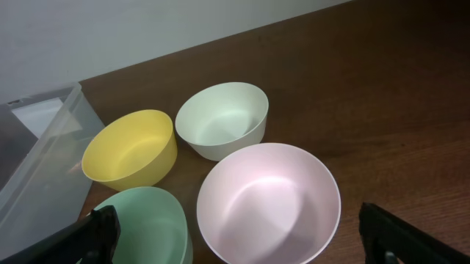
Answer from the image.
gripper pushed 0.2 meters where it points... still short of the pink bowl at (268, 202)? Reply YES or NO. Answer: NO.
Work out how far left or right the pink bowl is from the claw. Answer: Right by 0.036 meters.
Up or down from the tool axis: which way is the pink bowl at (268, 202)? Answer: Down.
